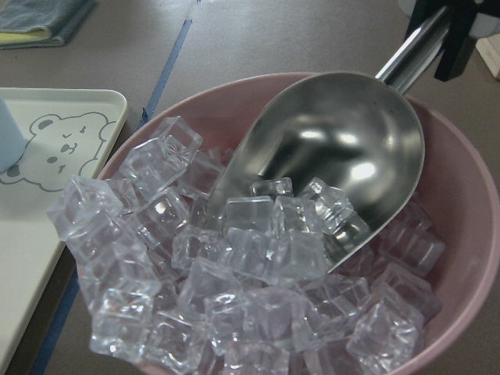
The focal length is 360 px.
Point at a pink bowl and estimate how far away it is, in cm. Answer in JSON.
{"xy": [457, 191], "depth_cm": 21.0}
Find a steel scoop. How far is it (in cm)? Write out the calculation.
Position in the image: (346, 129)
Opposite edges: (287, 88), (422, 165)
Span in pixels = sqrt((422 - 287)^2 + (165 - 88)^2) = 155 px
Actual span ≈ 8.6 cm
Distance = focal length * actual span / span in pixels = 360 * 8.6 / 155 = 20.0 cm
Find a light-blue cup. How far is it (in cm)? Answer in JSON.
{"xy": [12, 142], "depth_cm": 33.5}
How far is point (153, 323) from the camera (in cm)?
15.3
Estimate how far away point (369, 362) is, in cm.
15.3
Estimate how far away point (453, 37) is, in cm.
19.8
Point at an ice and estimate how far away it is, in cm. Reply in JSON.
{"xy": [75, 214], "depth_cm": 17.6}
